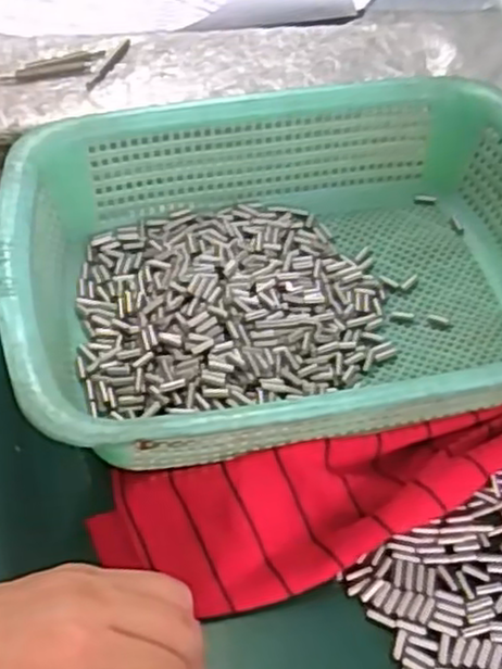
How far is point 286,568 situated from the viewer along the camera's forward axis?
36.0cm

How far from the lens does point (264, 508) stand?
37.0cm

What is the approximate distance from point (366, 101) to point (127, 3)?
0.950 ft

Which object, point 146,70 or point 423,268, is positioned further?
point 146,70

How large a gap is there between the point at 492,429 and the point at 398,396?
0.076 metres

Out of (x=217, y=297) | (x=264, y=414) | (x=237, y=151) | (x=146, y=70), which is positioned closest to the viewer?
(x=264, y=414)

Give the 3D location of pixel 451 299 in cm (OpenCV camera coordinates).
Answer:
(11.7, -2.1, 46.6)

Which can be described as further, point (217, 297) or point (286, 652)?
point (217, 297)

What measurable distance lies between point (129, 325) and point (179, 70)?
216mm

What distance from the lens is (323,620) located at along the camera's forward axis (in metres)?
0.359

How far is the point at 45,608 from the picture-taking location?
0.285 meters

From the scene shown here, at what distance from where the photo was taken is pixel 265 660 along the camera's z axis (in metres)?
0.347

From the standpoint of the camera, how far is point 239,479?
1.216 ft

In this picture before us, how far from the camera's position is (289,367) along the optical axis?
421mm

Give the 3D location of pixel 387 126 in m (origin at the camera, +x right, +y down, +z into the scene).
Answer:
(0.084, -0.128, 0.493)

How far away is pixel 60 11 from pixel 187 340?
38.1 centimetres

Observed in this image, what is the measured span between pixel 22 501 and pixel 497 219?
0.312m

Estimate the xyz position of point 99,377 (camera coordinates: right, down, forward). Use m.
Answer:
(-0.079, 0.022, 0.415)

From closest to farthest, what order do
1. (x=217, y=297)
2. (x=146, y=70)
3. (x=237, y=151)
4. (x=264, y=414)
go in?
(x=264, y=414), (x=217, y=297), (x=237, y=151), (x=146, y=70)

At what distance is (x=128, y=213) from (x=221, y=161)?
65 millimetres

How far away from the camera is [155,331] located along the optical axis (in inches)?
16.61

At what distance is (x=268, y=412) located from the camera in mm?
329

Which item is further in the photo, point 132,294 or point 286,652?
point 132,294
